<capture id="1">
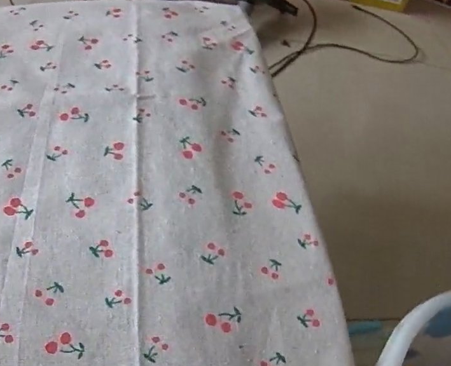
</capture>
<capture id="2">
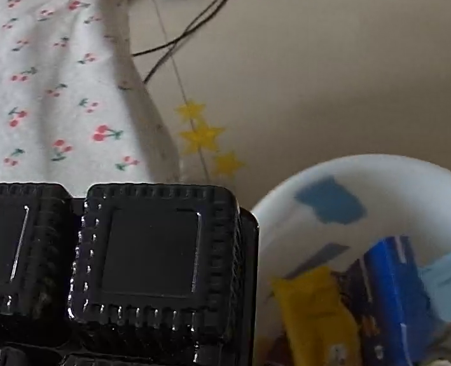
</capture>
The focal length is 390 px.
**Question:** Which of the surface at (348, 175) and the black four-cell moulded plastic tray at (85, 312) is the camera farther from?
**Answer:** the surface at (348, 175)

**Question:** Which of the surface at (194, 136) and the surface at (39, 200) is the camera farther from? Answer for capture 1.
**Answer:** the surface at (194, 136)

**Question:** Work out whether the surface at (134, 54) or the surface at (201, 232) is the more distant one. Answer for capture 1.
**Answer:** the surface at (134, 54)

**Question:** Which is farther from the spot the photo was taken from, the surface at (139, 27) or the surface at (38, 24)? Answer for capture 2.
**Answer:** the surface at (139, 27)

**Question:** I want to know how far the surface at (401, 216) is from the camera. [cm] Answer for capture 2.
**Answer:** approx. 28.3 centimetres

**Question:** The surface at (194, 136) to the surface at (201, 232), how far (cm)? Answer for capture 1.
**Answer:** approx. 7.0 centimetres

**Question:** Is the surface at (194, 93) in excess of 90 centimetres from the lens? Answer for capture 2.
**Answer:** no

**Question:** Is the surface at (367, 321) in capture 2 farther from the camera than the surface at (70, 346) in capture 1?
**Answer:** yes

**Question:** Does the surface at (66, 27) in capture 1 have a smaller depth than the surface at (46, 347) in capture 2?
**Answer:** no

